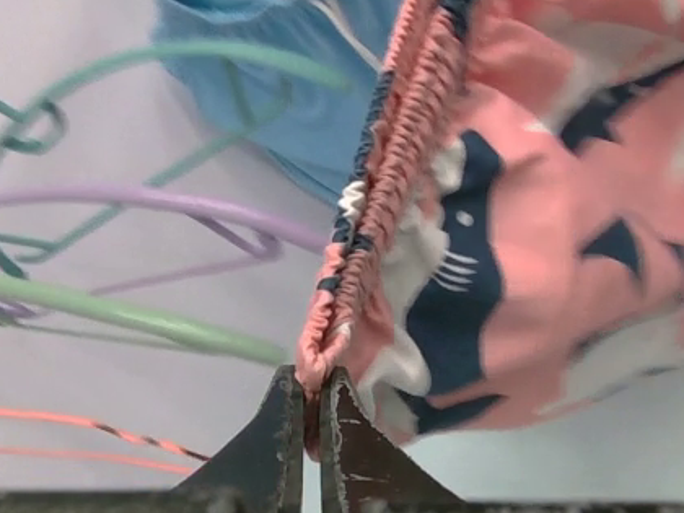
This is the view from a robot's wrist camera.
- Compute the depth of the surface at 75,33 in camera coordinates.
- 661 mm
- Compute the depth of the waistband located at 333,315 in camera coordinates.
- 148 mm
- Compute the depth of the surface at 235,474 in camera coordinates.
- 83 mm
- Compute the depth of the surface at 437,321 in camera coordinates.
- 199 mm
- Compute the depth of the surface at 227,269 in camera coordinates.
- 806 mm
